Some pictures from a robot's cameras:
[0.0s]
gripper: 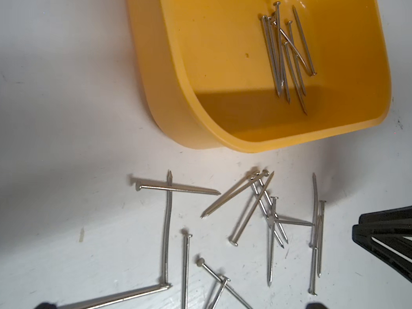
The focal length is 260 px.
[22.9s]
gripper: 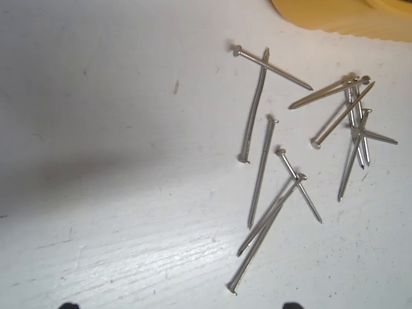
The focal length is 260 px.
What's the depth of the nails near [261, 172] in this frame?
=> approx. 19.2 cm
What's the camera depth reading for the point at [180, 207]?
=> approx. 16.6 cm
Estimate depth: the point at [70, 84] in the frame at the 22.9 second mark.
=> approx. 13.2 cm
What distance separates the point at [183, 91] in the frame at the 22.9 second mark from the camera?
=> approx. 16.1 cm
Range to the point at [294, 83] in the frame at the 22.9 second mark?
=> approx. 20.0 cm
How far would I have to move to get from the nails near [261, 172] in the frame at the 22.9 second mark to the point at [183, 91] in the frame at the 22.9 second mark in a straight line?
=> approx. 7.7 cm
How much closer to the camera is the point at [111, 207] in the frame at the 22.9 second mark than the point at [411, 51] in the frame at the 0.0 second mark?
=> 36.3 cm
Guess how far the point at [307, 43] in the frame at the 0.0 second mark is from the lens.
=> approx. 31.0 cm
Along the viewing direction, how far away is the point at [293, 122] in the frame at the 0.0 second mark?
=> approx. 28.2 cm
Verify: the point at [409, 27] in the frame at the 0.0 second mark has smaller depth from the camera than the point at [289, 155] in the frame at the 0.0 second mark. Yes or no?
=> no
